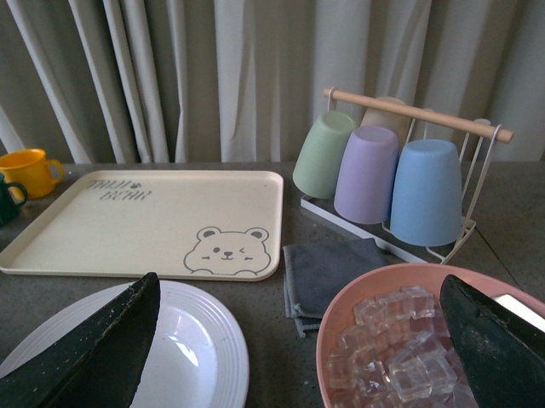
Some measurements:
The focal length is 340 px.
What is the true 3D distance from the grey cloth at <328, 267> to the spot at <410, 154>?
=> 16.1 cm.
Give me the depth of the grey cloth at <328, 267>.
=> 41.3 cm.
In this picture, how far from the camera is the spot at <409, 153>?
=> 35.8 cm.
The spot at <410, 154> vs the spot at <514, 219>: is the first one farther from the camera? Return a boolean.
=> False
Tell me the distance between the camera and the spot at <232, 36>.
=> 53.6 cm.
